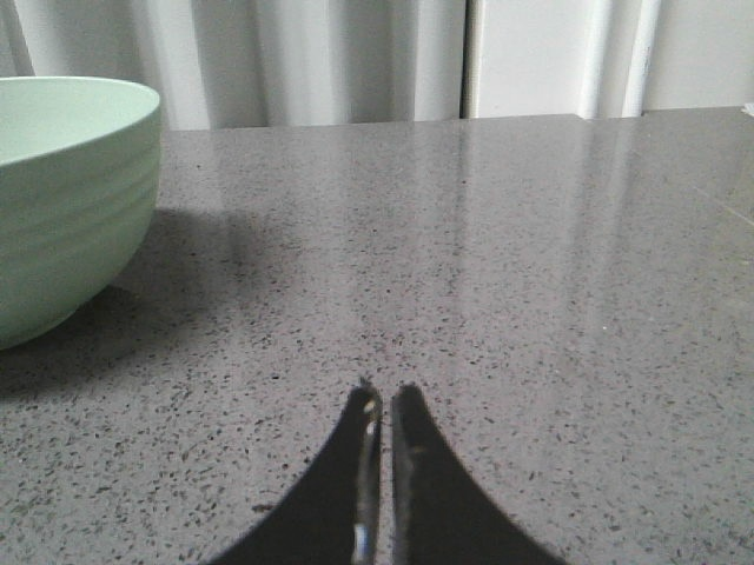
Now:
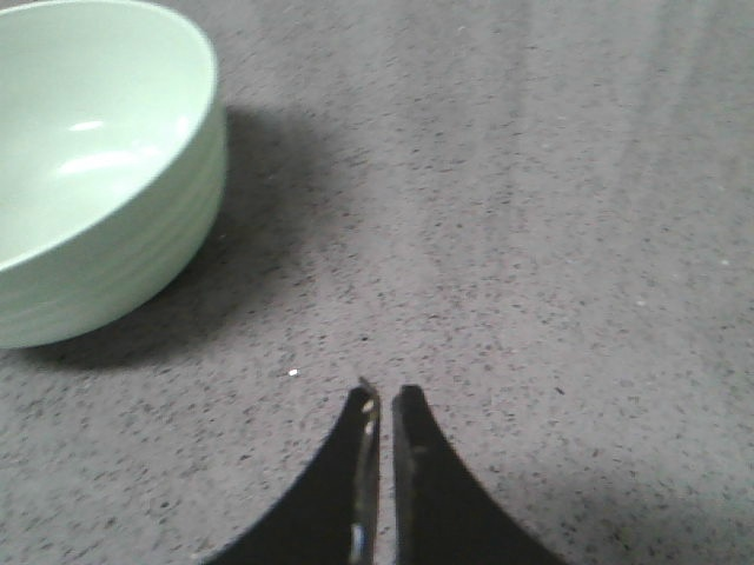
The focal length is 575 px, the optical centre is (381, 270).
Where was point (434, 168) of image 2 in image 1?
[366, 252]
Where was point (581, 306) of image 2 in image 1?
[510, 351]
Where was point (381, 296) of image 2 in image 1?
[299, 342]
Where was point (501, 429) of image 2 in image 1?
hidden
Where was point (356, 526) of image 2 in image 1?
on the gripper
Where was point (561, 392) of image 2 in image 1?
[490, 421]
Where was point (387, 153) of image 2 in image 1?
[321, 242]
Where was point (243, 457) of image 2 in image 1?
[102, 486]
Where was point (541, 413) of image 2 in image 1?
[469, 440]
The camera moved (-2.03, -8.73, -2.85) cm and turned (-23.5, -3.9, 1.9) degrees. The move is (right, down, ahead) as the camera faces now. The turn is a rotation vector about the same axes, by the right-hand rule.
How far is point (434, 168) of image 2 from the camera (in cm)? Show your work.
Same point in image 1: (366, 252)
Lens distortion: small
With the camera's turn undone = (366, 252) rotated by (23.5, 3.9, -1.9) degrees = (401, -2)
Disparity in y = -2 - 168 = -170 px
Pixels from centre = -2 - 270 = -272 px
Depth = (focal length * move down - pixels from centre * move ahead) / disparity = (575 * (-8.73) - (-272) * (-2.85)) / (-170) = (-5019.75 - 775.2) / (-170) = -5794.95 / (-170) = 34.1 cm
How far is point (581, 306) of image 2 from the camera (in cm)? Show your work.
Same point in image 1: (510, 351)
Lens distortion: small
With the camera's turn undone = (510, 351) rotated by (23.5, 3.9, -1.9) degrees = (555, 105)
Disparity in y = 105 - 306 = -201 px
Pixels from centre = 105 - 270 = -165 px
Depth = (focal length * move down - pixels from centre * move ahead) / disparity = (575 * (-8.73) - (-165) * (-2.85)) / (-201) = (-5019.75 - 470.25) / (-201) = -5490 / (-201) = 27.3 cm
